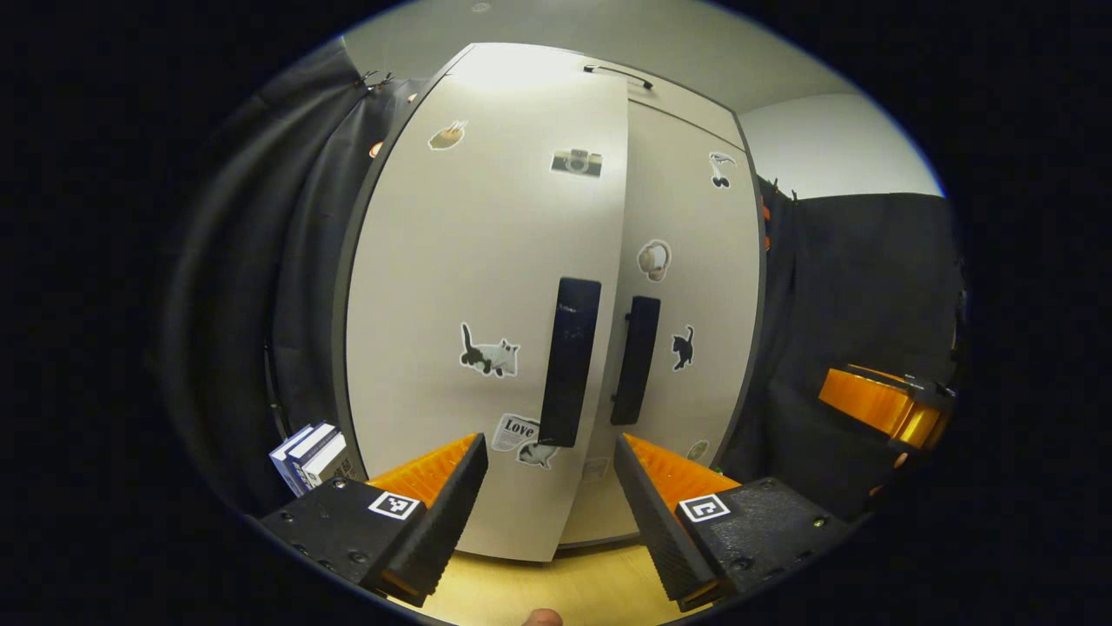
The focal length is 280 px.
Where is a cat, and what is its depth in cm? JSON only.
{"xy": [489, 354], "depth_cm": 19.0}
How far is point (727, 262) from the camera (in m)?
0.270
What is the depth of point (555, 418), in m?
0.194
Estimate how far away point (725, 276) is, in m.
0.270
